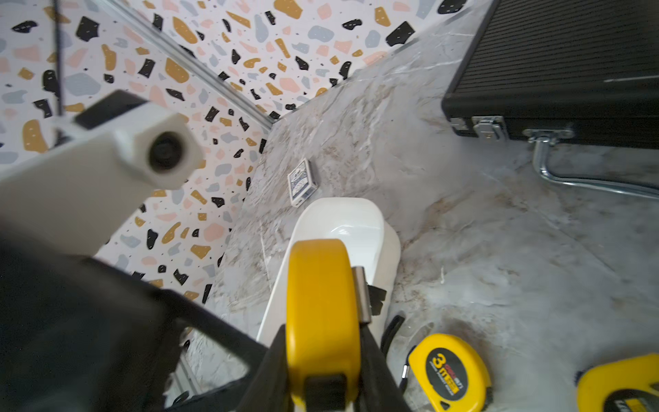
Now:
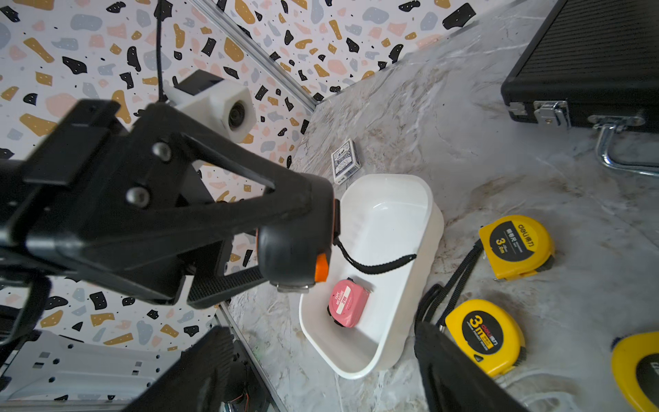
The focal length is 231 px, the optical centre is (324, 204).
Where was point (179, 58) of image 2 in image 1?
[111, 81]
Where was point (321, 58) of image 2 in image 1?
[272, 76]
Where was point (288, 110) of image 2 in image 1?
[244, 130]
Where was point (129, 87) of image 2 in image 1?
[46, 115]
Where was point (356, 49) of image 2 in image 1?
[306, 67]
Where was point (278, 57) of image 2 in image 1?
[227, 76]
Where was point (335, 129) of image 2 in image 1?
[291, 148]
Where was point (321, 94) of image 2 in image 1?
[277, 112]
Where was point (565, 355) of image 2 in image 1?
[531, 390]
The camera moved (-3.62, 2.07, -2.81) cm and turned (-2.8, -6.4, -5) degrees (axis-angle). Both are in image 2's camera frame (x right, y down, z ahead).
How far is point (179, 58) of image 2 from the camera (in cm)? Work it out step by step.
Same point in image 1: (111, 81)
Lens distortion: small, but non-square pixels can throw off triangulation
Estimated depth ~ 65.8 cm
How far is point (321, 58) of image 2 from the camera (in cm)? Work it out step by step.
Same point in image 1: (272, 76)
Lens distortion: small, but non-square pixels can throw off triangulation
Estimated depth ~ 69.7 cm
